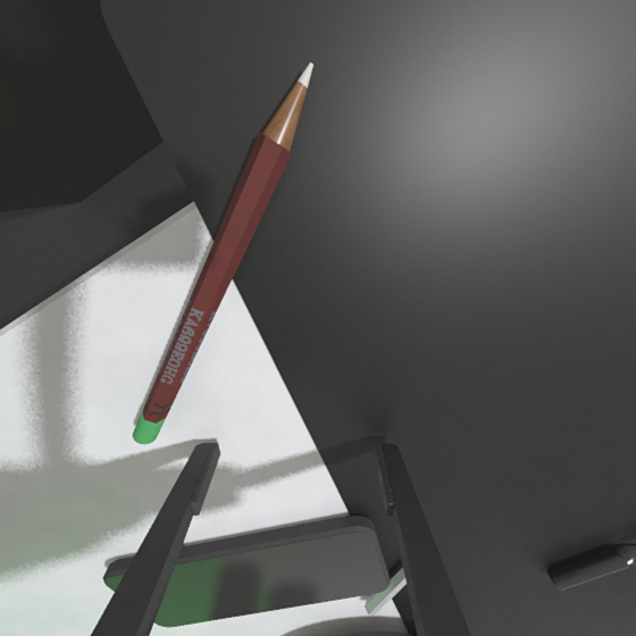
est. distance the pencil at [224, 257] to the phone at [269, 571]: 18.2 cm.
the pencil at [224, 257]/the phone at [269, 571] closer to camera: The pencil.
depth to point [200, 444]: 12.5 cm.
